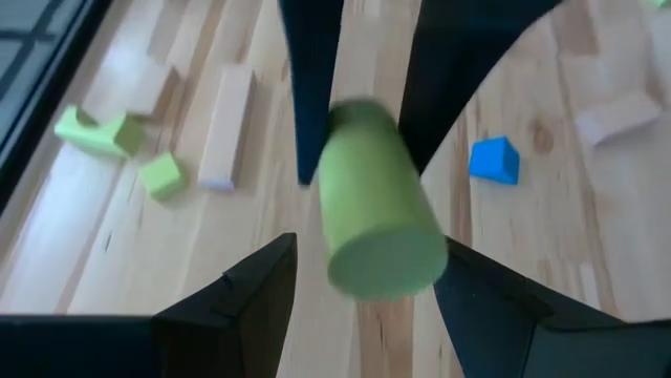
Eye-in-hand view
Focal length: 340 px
> Given a maximum fingertip travel of 20 cm, is the green block near (x=164, y=179) within reach of the gripper? Return a boolean.
false
> Hey, if someone wanted to slide the tan wood block near (x=220, y=164) so it lines up with the gripper, would they push it right or left in the photo?
right
